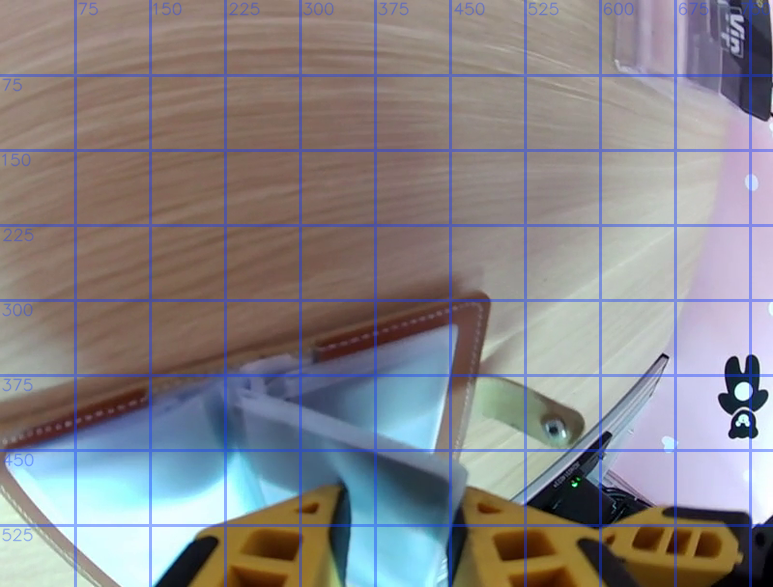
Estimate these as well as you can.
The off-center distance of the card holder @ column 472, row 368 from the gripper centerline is 0.029 m right.
